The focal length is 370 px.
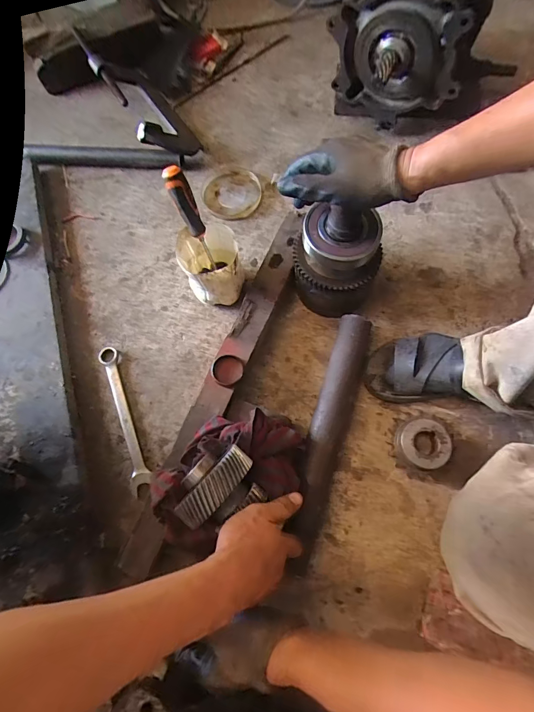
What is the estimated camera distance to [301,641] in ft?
1.099

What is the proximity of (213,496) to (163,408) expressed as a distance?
234 mm

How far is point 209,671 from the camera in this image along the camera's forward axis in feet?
1.158

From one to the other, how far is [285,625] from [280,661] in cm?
3.6

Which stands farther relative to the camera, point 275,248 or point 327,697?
point 275,248

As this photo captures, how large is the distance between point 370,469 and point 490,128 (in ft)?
1.462

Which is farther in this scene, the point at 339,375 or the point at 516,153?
the point at 339,375

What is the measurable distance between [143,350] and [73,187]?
41.1 centimetres

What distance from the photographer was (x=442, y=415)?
0.575 meters

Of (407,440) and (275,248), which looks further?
(275,248)

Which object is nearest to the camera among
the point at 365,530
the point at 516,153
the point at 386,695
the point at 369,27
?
the point at 386,695

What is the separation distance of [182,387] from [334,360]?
0.254m

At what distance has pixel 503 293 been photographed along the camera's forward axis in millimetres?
627

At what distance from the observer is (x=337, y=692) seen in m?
0.311

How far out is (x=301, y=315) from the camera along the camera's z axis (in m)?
0.647

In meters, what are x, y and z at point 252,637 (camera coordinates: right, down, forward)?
(-0.014, 0.272, 0.354)

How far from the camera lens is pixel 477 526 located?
310mm

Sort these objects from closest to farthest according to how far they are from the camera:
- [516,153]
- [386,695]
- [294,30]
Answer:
[386,695]
[516,153]
[294,30]

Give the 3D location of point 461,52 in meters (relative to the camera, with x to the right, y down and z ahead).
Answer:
(0.322, -0.503, 0.607)

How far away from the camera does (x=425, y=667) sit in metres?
0.299

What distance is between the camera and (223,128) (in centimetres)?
80.9

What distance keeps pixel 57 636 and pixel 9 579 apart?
0.382 m

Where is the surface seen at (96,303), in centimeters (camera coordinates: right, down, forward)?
(-31.0, -9.7, 67.0)
